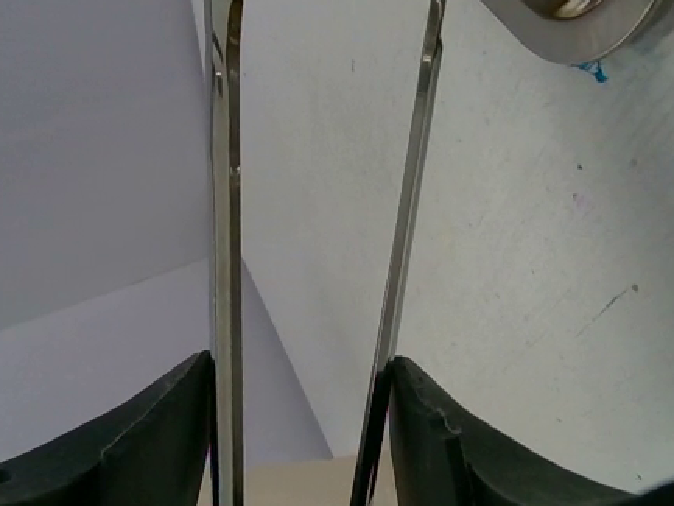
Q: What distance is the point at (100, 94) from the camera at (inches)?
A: 28.7
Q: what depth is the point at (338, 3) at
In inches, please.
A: 12.7
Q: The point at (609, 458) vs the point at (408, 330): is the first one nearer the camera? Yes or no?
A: Yes.
